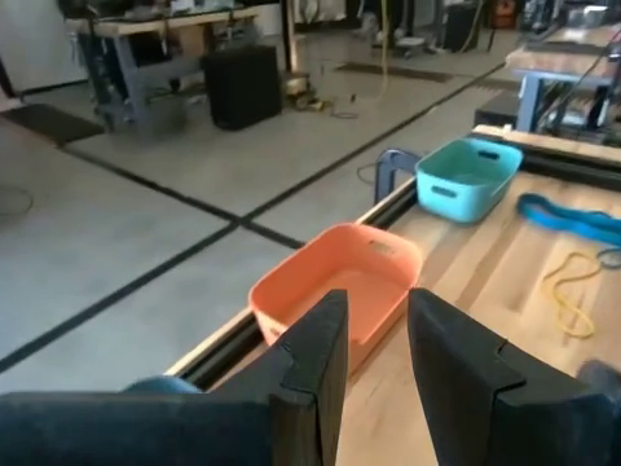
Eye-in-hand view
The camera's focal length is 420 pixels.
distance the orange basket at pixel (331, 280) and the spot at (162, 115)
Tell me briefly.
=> ~3.8m
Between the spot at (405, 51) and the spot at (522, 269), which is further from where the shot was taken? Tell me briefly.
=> I think the spot at (405, 51).
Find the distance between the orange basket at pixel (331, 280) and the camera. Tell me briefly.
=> 0.4m or so.
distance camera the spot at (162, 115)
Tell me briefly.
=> Somewhere near 3.8m.
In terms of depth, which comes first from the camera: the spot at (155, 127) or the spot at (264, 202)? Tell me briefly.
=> The spot at (264, 202), I think.
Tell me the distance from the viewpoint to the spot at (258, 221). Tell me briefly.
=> Estimated at 2.2m.
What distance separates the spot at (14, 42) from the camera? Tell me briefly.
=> Somewhere near 4.4m.
